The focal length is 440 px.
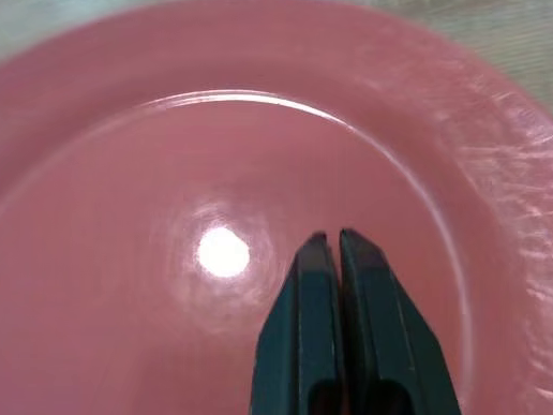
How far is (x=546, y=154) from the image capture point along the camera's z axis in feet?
0.35

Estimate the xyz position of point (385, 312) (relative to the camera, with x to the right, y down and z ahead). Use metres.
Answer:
(0.018, 0.018, 0.074)

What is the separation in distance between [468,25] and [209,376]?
0.519 ft

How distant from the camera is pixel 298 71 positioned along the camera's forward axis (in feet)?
0.46

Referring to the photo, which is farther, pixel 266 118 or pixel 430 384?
pixel 266 118

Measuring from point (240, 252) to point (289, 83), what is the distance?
0.06m

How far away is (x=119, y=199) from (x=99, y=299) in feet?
0.10

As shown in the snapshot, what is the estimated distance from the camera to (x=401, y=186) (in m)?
0.12

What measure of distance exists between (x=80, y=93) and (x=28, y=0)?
14.0 cm

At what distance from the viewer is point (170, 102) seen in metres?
0.15

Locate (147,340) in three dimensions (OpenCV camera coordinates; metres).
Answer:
(-0.031, 0.032, 0.106)

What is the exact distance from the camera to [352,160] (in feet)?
0.41

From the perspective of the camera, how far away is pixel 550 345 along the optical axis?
0.298 ft

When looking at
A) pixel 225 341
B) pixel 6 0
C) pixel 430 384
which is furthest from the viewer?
pixel 6 0

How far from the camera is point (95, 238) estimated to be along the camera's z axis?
0.12 meters

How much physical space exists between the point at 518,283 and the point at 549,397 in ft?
0.08

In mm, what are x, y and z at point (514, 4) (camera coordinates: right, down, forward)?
(96, -81, 168)

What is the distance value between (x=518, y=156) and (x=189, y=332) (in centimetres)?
9.3

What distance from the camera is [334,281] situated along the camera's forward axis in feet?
0.27

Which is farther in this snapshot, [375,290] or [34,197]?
[34,197]

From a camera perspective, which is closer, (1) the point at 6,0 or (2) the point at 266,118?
(2) the point at 266,118

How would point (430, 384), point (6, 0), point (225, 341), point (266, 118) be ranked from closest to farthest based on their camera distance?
point (430, 384), point (225, 341), point (266, 118), point (6, 0)

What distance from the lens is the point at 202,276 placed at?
4.39 inches
